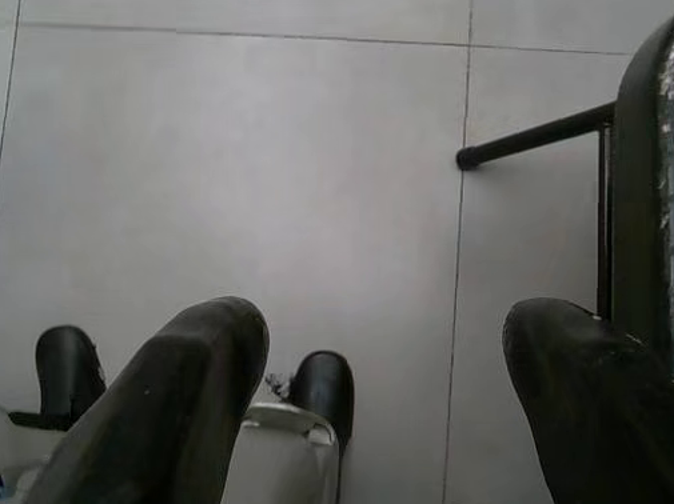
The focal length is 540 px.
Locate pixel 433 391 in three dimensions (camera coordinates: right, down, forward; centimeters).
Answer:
(11.2, 16.2, 62.1)

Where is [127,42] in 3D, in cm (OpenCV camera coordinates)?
(-25.5, -25.6, 66.6)

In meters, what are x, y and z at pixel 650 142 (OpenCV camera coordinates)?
(0.141, -0.050, 0.241)

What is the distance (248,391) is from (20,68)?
73.3cm

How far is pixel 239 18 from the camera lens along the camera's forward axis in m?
0.66

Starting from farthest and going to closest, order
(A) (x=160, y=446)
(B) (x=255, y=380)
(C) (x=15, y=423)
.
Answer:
(C) (x=15, y=423) > (B) (x=255, y=380) > (A) (x=160, y=446)

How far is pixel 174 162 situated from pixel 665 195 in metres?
0.55

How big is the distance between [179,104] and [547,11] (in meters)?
0.45

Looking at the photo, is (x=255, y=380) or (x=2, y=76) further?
(x=2, y=76)

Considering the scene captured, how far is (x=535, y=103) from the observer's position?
2.068ft

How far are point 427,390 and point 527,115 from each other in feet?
1.12

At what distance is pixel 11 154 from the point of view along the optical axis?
67.1 cm

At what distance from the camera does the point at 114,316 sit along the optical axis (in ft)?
2.14

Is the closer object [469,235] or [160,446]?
[160,446]

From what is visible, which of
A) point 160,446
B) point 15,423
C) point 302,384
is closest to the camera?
point 160,446

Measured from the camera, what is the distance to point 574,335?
0.257ft

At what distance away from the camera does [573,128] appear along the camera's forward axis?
0.52 metres

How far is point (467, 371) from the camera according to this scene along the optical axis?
621 mm

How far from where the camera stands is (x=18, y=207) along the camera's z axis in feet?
2.19

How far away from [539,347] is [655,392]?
0.02 metres

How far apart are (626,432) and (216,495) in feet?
0.18

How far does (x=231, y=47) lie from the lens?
0.66 metres
